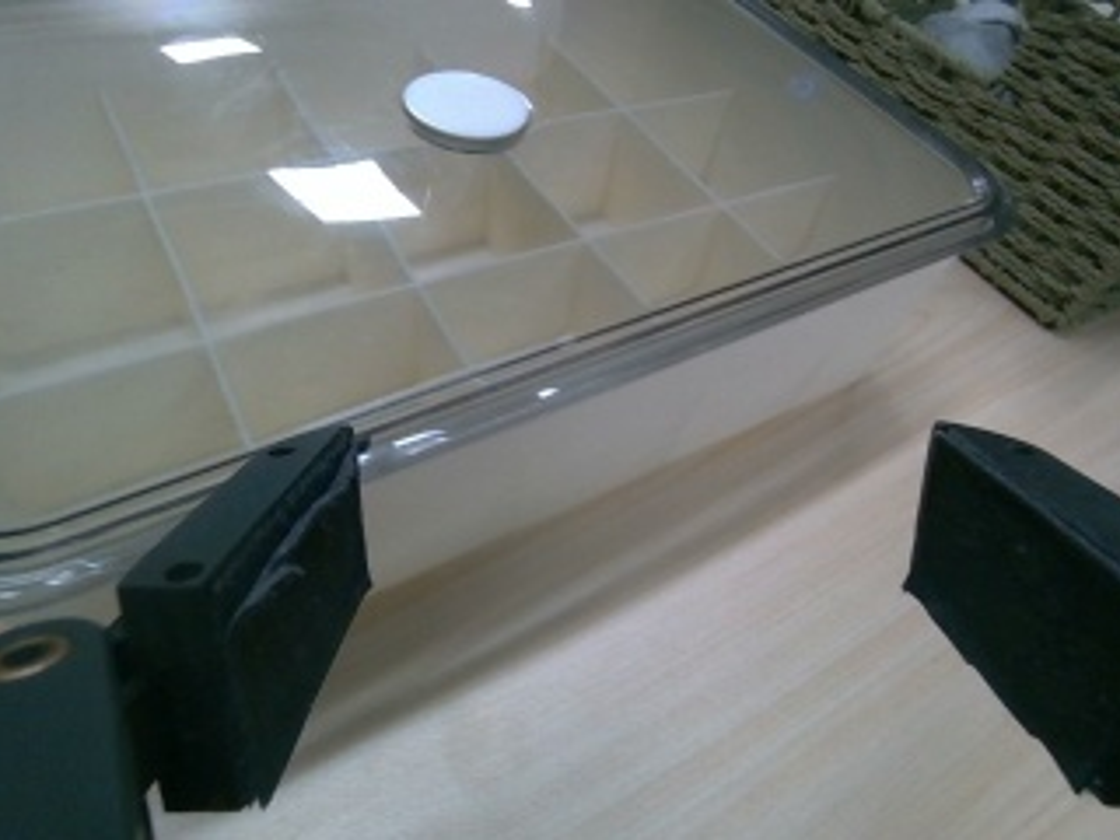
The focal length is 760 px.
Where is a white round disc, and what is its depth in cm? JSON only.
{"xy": [463, 106], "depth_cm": 21.0}
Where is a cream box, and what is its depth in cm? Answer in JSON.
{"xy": [666, 421], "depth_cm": 21.5}
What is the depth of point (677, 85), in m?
0.33
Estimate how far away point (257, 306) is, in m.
0.26
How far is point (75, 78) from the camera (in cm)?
24.2
